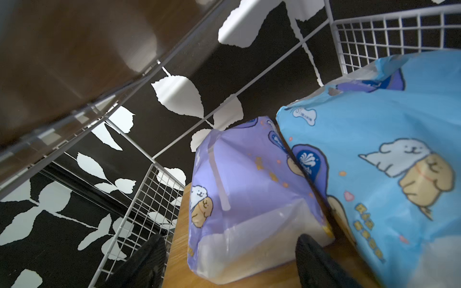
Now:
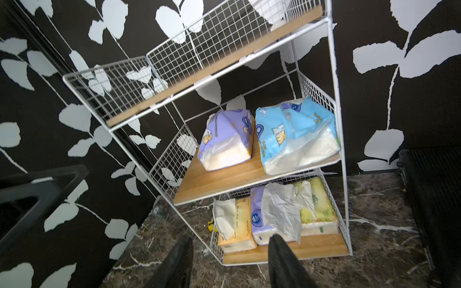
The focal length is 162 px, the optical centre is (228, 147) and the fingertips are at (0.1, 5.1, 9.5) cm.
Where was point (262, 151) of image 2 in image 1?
[364, 235]
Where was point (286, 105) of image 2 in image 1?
[358, 85]
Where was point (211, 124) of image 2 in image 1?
[204, 170]
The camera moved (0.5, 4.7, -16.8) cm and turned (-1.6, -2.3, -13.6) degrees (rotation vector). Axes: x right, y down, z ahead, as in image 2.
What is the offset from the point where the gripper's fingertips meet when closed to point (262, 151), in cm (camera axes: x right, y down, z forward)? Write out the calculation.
Match in image 1: (364, 235)
Lens distortion: small
Without the rotation = (364, 235) rotated by (1.6, 2.3, 13.6) degrees = (348, 262)
Shift in y = 262 − 151 = 111 px
Pixels from centre = 262 − 147 = 115 px
Depth = (focal length × move down − pixels from centre × move ahead) / shift = (162 × 4.7 − 115 × (-16.8)) / 111 = (761.4 − (-1932)) / 111 = 2693.4 / 111 = 24.3 cm
Right of the camera ≈ 5.1 cm
Down from the camera ≈ 0.4 cm
Offset = (right, down, depth) − fingertips = (5.1, 0.4, 24.3) − (0.1, 5.1, 9.5) = (5.0, -4.7, 14.8) cm
Between the fingers? no
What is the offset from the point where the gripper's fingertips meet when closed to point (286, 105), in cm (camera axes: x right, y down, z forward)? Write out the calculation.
Match in image 1: (358, 85)
Lens distortion: small
Without the rotation = (358, 85) rotated by (1.6, 2.3, 13.6) degrees = (382, 112)
Shift in x = 382 − 286 = 96 px
Pixels from centre = 382 − 228 = 154 px
Depth = (focal length × move right − pixels from centre × move ahead) / shift = (162 × 0.5 − 154 × (-16.8)) / 96 = (81 − (-2587.2)) / 96 = 2668.2 / 96 = 27.8 cm
Right of the camera ≈ 10.1 cm
Down from the camera ≈ -6.8 cm
Offset = (right, down, depth) − fingertips = (10.1, -6.8, 27.8) − (0.1, 5.1, 9.5) = (10.0, -11.9, 18.3) cm
Between the fingers? no
